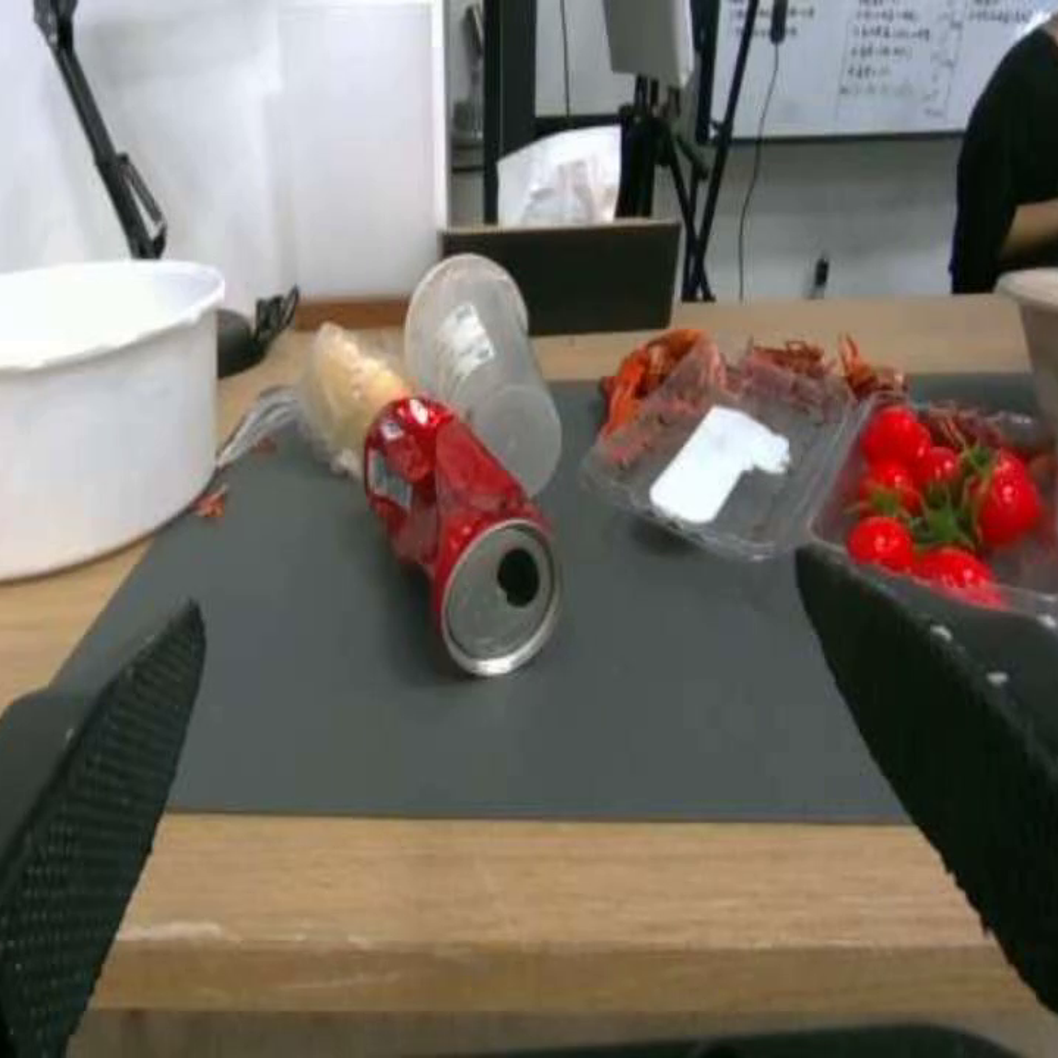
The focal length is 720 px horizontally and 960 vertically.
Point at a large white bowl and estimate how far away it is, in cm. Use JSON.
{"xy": [18, 423], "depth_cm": 33.4}
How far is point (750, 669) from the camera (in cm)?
28.8
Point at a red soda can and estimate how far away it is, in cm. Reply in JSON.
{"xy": [453, 509], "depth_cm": 28.3}
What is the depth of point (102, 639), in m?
0.333
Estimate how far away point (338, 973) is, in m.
0.204
